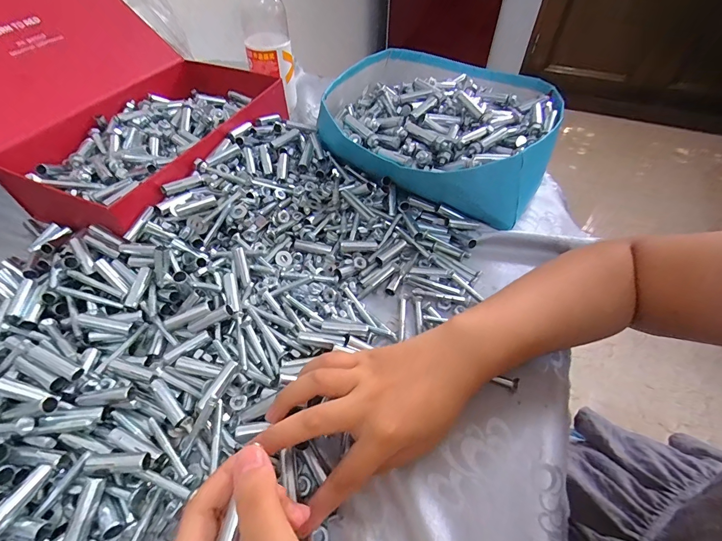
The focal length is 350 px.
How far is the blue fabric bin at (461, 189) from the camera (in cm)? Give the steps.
Edges: (325, 90), (542, 180)
Real size ≈ 30.9 cm
Size in pixels = √((542 − 325)² + (180 − 90)²) = 235 px
Distance = focal length × real size ÷ size in pixels = 350 × 30.9 ÷ 235 = 46.0 cm
